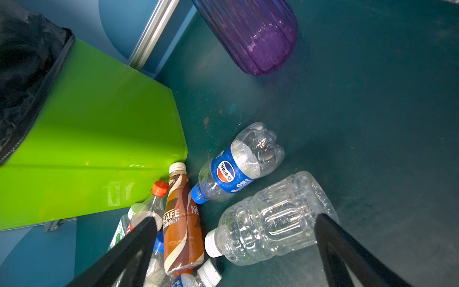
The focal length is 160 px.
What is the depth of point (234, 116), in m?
0.290
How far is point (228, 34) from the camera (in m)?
0.194
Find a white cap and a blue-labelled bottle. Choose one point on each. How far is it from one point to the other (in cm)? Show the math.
White cap: at (212, 251), depth: about 20.8 cm
Blue-labelled bottle: at (252, 157), depth: about 18.9 cm
Difference across the image: about 12.6 cm
Depth difference = 20.8 - 18.9 = 1.9 cm
Straight-line distance = sqrt(difference across the image^2 + depth difference^2) = sqrt(12.6^2 + 1.9^2) = 12.7 cm
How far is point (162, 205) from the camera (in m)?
0.337
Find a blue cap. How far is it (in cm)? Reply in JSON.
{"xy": [199, 198], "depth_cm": 25.0}
